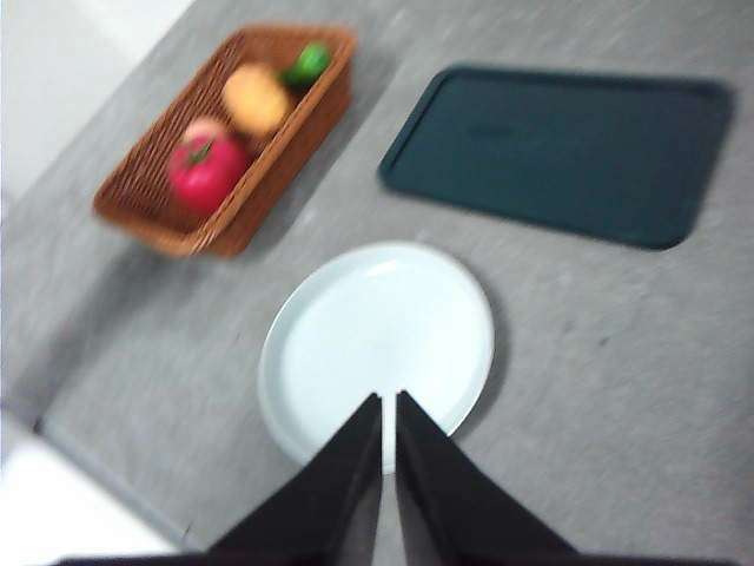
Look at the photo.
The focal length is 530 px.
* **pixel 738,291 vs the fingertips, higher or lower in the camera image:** higher
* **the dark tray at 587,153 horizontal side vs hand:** right
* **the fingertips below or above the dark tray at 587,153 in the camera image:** below
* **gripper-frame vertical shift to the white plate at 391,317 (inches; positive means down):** 4.2
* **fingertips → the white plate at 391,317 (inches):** 11.7
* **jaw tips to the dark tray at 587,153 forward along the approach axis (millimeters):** 333
